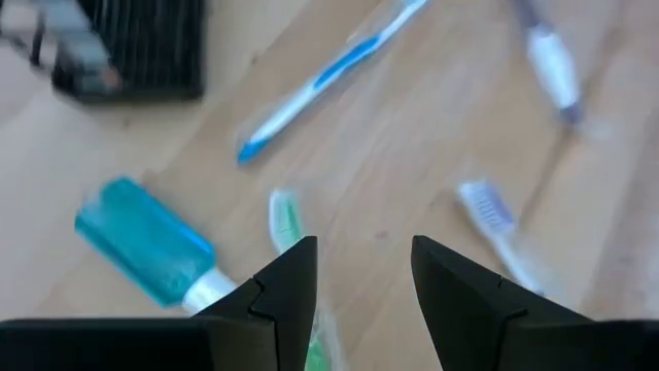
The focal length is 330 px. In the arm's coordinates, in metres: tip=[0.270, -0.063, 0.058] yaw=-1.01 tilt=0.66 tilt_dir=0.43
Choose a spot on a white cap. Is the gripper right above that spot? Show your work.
White cap: at (211, 288)
Spot straight below the gripper: (338, 264)
Error right in the image ≈ -0.061 m
Error up in the image ≈ -0.012 m
Image right, in the arm's axes = (cos(yaw), sin(yaw)) = (cos(-1.01), sin(-1.01)) = (0.532, -0.847)
Image up, in the arm's axes = (-sin(yaw), cos(yaw)) = (0.847, 0.532)
Move = error right * image right + error up * image up = -0.061 * (0.532, -0.847) + (-0.012) * (0.847, 0.532) = (-0.043, 0.045) m
Target = tip + move = (0.270, -0.063) + (-0.043, 0.045) = (0.227, -0.018) m
Length of the move = sqrt((-0.043)^2 + 0.045^2) = 0.062 m
Lined up (within 0.02 m)? 0.062 >= 0.02, so no
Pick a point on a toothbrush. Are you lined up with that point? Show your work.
Toothbrush: at (316, 86)
Spot straight below the gripper: (338, 264)
Error right in the image ≈ -0.013 m
Error up in the image ≈ 0.101 m
Image right, in the arm's axes = (cos(yaw), sin(yaw)) = (cos(-1.01), sin(-1.01)) = (0.532, -0.847)
Image up, in the arm's axes = (-sin(yaw), cos(yaw)) = (0.847, 0.532)
Move = error right * image right + error up * image up = -0.013 * (0.532, -0.847) + 0.101 * (0.847, 0.532) = (0.079, 0.065) m
Target = tip + move = (0.270, -0.063) + (0.079, 0.065) = (0.349, 0.002) m
Length of the move = sqrt(0.079^2 + 0.065^2) = 0.102 m
Lined up (within 0.02 m)? 0.102 >= 0.02, so no
